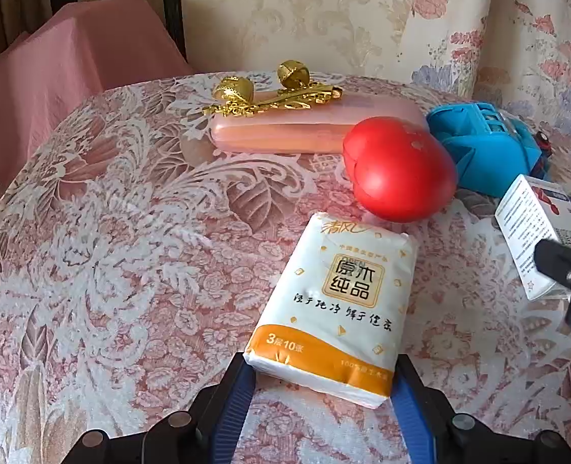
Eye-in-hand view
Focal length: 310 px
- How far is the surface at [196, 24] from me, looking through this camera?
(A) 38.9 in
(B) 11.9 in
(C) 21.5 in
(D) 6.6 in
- C
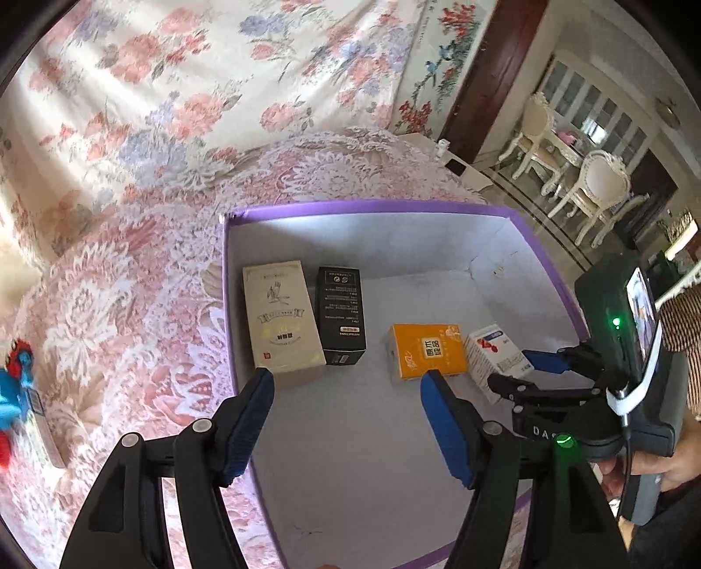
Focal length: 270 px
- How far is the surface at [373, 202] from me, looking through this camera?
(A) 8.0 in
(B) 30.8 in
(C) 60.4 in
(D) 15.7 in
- A
